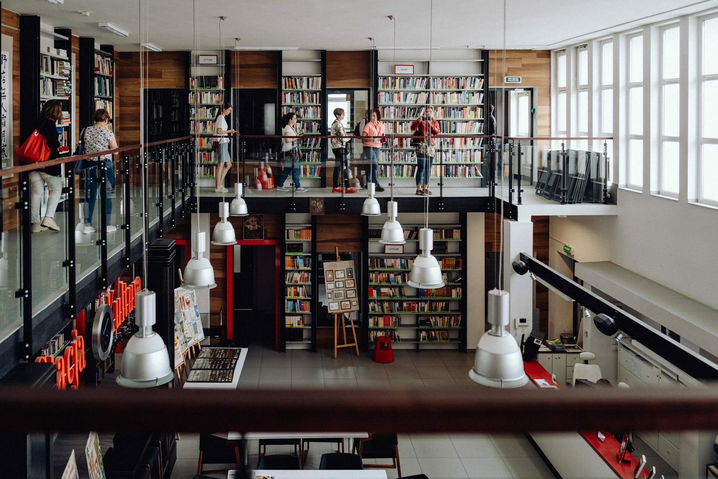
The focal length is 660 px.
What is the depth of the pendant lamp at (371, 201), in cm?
786.7
